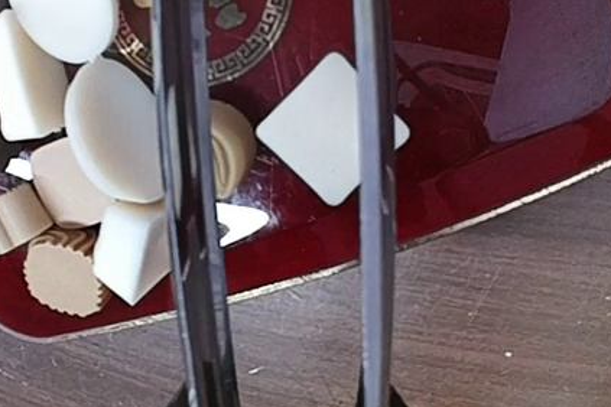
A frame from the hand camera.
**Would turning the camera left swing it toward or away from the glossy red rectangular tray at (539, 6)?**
away from

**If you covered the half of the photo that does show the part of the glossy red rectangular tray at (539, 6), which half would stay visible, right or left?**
left

